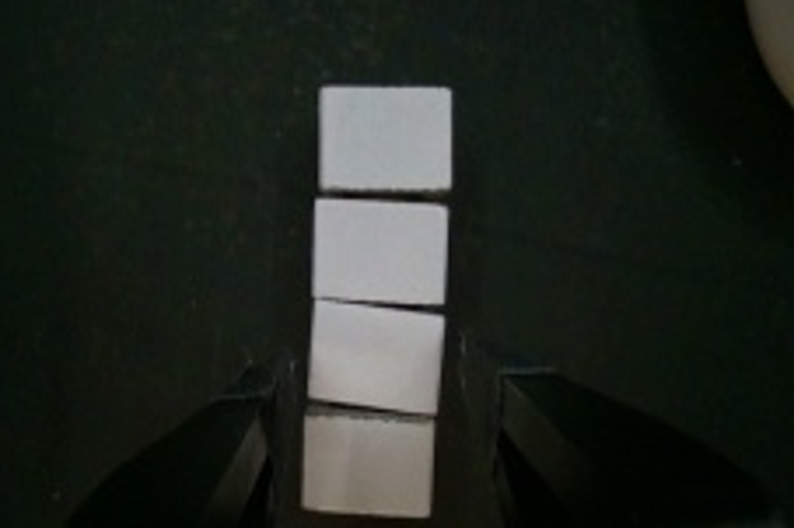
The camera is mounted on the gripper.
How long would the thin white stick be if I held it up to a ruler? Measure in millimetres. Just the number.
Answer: 37
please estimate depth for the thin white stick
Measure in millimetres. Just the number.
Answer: 154
